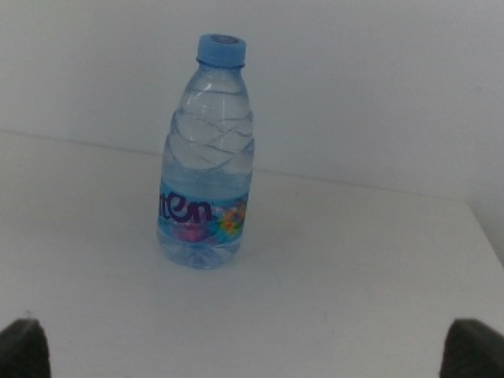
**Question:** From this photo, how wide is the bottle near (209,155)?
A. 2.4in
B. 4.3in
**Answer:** A.

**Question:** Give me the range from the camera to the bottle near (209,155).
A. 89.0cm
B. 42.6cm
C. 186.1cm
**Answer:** B.

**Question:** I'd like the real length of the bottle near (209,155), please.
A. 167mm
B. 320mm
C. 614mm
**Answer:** A.

